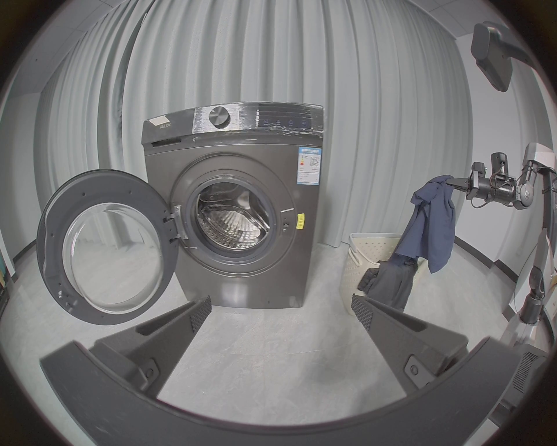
Tell me the distance from the viewpoint to pixel [262, 324]. Approximately 611 mm
Tell me how far into the scene pixel [150, 149] sits, measured from the camera. Approximately 377 mm
Find the distance between pixel [310, 103] and the camera. Approximately 815 mm
Checking: how far is pixel [178, 229] from my camera right now? Approximately 499 mm
What's the 3D distance pixel [310, 103] to pixel [171, 183]? Approximately 947 mm
Which one's further back, pixel [249, 346] or pixel [217, 144]? Pixel [249, 346]
Depth estimate for pixel [171, 183], please. Approximately 430 mm
Tell me the distance between pixel [150, 149] and pixel [262, 324]. Approximately 834 mm
